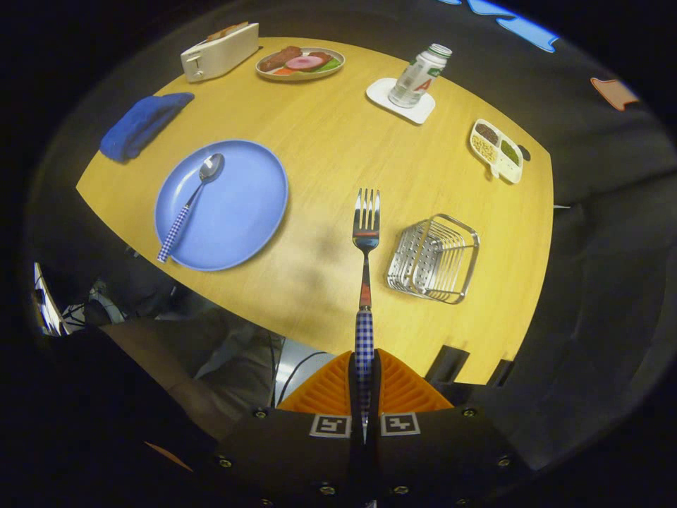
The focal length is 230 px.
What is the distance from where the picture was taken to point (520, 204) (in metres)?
0.384

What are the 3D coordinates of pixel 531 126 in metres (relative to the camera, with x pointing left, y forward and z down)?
(-0.540, 0.387, -0.448)

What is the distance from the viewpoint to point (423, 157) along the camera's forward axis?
0.360m

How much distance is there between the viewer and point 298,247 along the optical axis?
319mm

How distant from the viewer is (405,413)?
63 mm

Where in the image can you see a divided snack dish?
(496,151)

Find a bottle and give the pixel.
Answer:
[419,76]

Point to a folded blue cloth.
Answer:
[142,125]

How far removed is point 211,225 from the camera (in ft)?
0.985

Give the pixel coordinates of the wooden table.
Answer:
(333, 147)

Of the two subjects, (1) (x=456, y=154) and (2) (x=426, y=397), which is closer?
(2) (x=426, y=397)

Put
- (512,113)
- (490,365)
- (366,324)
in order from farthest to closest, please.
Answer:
(512,113), (490,365), (366,324)

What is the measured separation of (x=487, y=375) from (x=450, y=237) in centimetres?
33.8

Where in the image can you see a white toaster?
[220,50]

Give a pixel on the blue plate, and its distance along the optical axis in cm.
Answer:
(233, 212), 30.6 cm

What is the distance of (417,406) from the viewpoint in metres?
0.072

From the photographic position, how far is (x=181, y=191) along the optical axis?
11.47 inches

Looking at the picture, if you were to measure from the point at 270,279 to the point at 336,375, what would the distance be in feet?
0.741

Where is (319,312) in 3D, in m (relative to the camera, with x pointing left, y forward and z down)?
(0.028, 0.313, 0.093)

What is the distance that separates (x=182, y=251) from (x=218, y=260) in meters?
0.064

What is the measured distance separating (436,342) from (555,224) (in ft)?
2.358

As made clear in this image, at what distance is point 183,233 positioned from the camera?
0.285 meters

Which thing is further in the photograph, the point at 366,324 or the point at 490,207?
the point at 490,207
